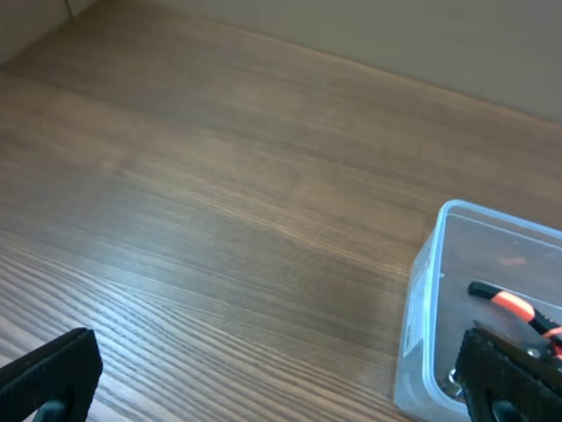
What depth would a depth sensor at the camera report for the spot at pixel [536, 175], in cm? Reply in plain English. Approximately 52.6 cm.
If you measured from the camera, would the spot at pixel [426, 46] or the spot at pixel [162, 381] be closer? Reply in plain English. Looks like the spot at pixel [162, 381].
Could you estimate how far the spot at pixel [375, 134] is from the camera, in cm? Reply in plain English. Estimated at 54.2 cm.
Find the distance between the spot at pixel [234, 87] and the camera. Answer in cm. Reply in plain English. It's 57.3 cm away.
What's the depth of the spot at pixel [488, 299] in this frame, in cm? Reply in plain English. I'd estimate 39.7 cm.
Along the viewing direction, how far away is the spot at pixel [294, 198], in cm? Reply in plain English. 45.9 cm, roughly.
